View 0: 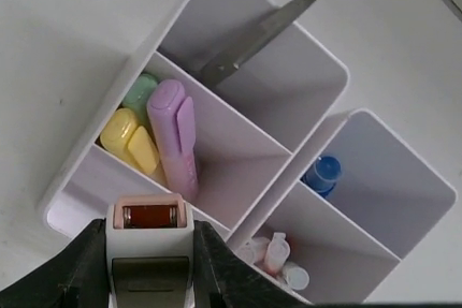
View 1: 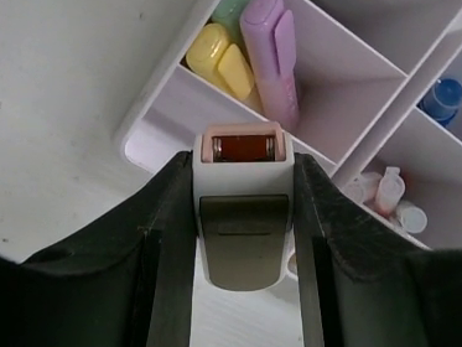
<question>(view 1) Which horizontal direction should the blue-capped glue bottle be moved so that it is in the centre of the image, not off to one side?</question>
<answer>Left</answer>
